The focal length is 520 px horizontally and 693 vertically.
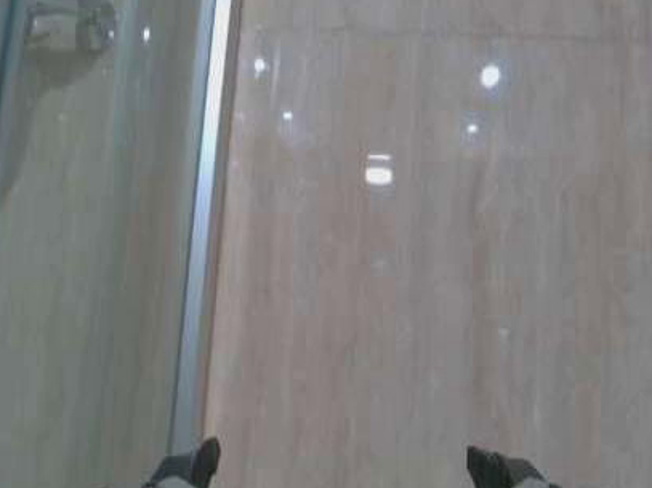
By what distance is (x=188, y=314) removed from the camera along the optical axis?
0.596m

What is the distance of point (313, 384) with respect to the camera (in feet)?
1.949

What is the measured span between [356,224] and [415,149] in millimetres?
105

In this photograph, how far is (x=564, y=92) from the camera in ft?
2.177

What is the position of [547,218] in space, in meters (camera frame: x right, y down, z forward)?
(0.261, -0.022, 0.623)

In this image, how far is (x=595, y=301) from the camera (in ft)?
1.941

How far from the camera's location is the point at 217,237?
25.03 inches

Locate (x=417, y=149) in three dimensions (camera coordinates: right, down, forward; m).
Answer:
(0.112, -0.087, 0.660)

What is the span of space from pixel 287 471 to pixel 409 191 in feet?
0.947

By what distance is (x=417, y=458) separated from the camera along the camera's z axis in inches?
22.16

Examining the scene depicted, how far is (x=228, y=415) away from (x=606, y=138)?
517mm

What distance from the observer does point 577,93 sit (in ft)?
2.170

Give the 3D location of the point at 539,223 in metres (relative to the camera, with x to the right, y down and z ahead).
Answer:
(0.251, -0.018, 0.622)

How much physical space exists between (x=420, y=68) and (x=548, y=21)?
17.1 cm

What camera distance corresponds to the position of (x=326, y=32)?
0.712 metres

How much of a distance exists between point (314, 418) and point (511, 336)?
0.234 m

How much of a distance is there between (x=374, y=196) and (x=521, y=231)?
17.8 cm

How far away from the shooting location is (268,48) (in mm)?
712
